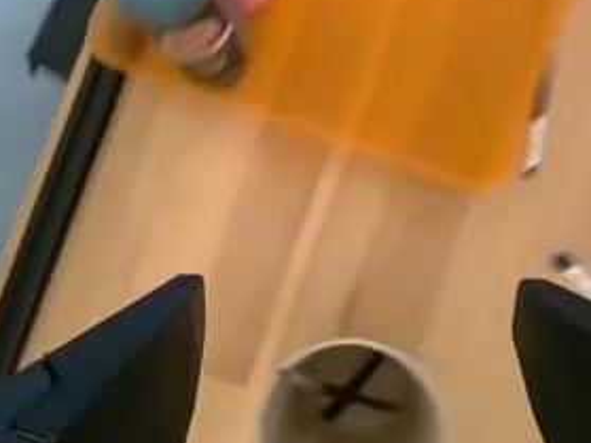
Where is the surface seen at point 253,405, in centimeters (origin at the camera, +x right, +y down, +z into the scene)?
(-2.7, 11.4, 43.3)

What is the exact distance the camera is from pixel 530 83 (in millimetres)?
427

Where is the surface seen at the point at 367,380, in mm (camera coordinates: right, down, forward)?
(38, 85, 371)

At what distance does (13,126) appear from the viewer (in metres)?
1.35

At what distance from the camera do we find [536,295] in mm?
100

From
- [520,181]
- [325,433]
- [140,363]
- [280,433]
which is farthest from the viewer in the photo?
[520,181]

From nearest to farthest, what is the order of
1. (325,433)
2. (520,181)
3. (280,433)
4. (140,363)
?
(140,363), (280,433), (325,433), (520,181)

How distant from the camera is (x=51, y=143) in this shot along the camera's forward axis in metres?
0.45

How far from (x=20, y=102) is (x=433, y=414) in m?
1.25

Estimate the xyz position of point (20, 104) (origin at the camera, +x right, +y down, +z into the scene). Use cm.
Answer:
(-55.1, -23.3, 135.7)

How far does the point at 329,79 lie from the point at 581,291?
0.20 meters

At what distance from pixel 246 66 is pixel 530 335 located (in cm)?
36.4

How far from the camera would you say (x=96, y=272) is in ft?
1.47

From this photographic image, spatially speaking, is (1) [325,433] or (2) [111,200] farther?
(2) [111,200]

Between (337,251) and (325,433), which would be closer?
(325,433)

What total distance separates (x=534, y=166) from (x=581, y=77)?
0.06 m

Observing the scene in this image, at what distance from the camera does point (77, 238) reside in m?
0.45

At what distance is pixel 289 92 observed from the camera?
0.44m

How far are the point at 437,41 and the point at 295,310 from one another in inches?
7.64

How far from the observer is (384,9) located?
441mm

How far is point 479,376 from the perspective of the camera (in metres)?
0.42

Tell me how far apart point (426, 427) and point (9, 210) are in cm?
119.7

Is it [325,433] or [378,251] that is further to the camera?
[378,251]
